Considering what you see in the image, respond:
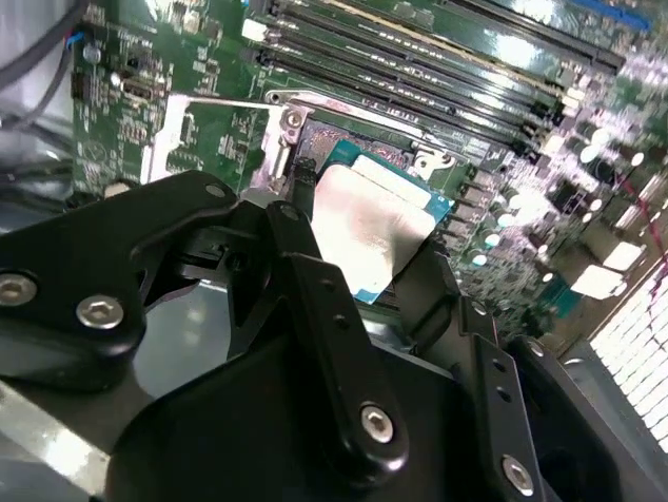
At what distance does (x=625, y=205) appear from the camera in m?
0.223

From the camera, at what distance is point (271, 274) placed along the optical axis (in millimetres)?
94

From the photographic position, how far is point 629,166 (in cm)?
21.8

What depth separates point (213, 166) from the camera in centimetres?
22.6

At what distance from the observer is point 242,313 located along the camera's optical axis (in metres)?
0.107

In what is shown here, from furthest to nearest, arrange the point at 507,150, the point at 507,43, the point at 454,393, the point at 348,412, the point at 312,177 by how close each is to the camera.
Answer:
the point at 507,150 → the point at 507,43 → the point at 312,177 → the point at 454,393 → the point at 348,412

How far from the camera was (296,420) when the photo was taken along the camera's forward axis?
2.53 inches

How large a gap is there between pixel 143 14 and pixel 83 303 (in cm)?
17.8

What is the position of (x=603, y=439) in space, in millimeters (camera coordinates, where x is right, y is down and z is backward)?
(56, 39, -86)

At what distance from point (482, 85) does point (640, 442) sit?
0.601 feet

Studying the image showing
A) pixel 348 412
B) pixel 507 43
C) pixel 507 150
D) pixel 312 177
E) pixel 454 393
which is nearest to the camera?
pixel 348 412

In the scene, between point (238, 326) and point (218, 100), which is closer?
point (238, 326)

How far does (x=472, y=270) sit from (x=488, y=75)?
0.377ft

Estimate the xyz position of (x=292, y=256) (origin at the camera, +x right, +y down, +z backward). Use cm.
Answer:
(-0.9, 0.1, -8.9)

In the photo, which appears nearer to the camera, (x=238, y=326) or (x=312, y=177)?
(x=238, y=326)

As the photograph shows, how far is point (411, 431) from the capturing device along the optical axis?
0.236ft

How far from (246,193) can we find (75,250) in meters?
0.057

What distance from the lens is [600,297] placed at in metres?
0.233

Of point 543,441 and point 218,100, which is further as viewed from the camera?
point 218,100

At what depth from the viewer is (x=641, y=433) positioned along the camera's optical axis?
0.196 m

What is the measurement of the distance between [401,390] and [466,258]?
19.0 cm

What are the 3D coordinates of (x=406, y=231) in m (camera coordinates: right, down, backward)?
(0.025, -0.007, -0.145)

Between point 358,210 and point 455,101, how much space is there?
101 millimetres
